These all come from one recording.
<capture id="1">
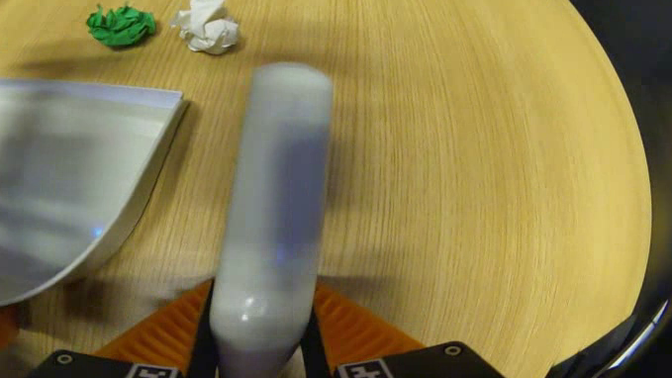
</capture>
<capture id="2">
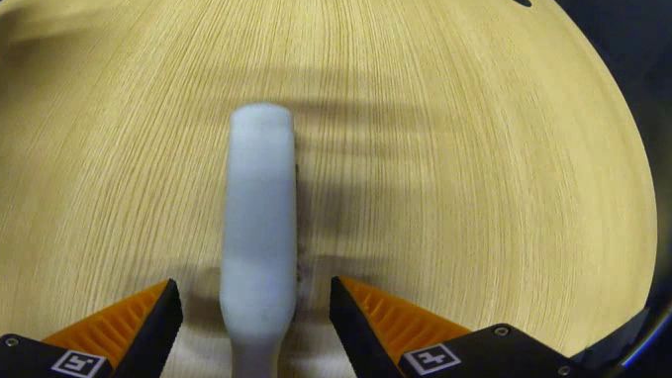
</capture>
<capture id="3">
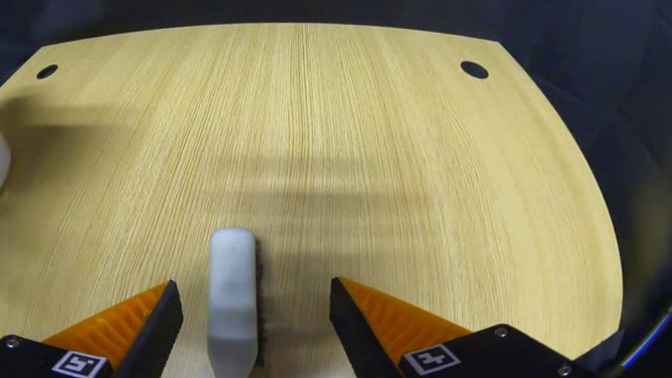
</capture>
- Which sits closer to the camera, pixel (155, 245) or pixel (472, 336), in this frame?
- Looking at pixel (155, 245) and pixel (472, 336), what sits nearer the lens is pixel (472, 336).
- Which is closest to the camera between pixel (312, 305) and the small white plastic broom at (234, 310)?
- Between pixel (312, 305) and the small white plastic broom at (234, 310), the one more in the foreground is the small white plastic broom at (234, 310).
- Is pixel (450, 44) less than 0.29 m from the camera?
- No
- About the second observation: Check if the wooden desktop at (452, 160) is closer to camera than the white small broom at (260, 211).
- No
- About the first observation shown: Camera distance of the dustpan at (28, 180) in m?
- The camera depth at the dustpan at (28, 180) is 0.116 m.
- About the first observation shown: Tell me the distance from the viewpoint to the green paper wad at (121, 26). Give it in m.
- The camera sees the green paper wad at (121, 26) at a depth of 0.131 m.
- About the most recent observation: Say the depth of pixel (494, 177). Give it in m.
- The camera is separated from pixel (494, 177) by 0.317 m.
